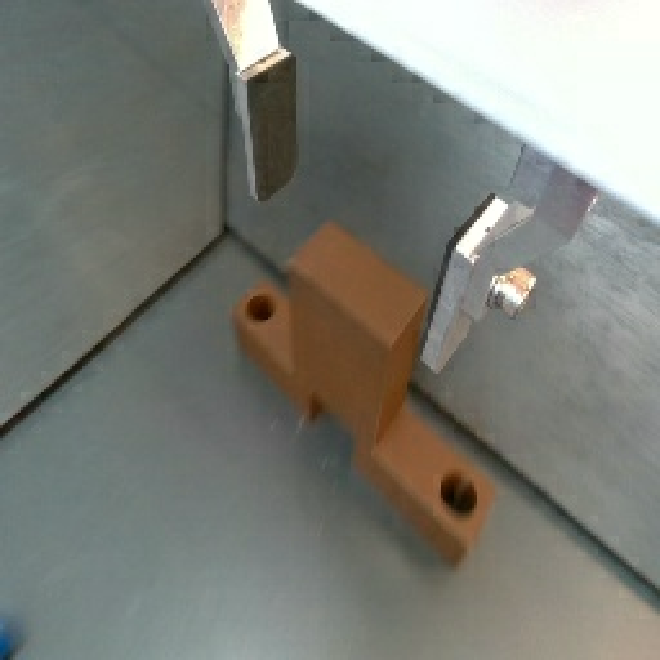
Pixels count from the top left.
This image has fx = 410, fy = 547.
Compute the depth of the surface at (331,52) in camera coordinates.
A) 62 cm B) 29 cm
B
Please verify whether the lens is less than 70 cm from the surface at (125,248).
A) Yes B) No
A
Which is at less depth: the surface at (204,514) or the surface at (511,215)?
A) the surface at (511,215) B) the surface at (204,514)
A
How far back from the lens is the surface at (21,161)?
A) 6 cm B) 13 cm C) 53 cm D) 26 cm
D
Looking at this photo, what's the depth of the surface at (393,284)?
A) 18 cm B) 53 cm C) 31 cm
A
